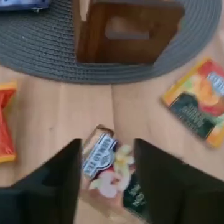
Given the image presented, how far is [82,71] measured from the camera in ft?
0.60

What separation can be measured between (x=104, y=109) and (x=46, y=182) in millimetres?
120

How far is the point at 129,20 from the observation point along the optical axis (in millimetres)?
149

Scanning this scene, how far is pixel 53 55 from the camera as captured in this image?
182 millimetres

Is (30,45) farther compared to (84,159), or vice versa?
(30,45)

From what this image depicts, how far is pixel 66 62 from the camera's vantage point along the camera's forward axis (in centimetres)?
18.2

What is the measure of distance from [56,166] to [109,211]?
9.3 centimetres

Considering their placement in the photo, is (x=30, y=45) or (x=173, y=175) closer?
(x=173, y=175)

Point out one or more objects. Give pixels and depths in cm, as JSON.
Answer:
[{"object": "whitish sachet", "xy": [107, 168], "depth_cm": 15.7}]

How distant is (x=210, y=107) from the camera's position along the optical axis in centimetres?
20.2

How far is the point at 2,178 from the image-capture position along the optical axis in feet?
0.44

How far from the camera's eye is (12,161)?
0.460 feet

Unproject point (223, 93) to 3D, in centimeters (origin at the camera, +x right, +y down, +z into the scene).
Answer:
(10.8, -1.9, 21.0)

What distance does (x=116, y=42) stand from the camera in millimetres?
167

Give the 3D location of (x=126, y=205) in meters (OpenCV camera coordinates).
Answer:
(0.010, 0.069, 0.150)

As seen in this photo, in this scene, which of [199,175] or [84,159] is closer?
[199,175]

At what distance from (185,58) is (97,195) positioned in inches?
6.50
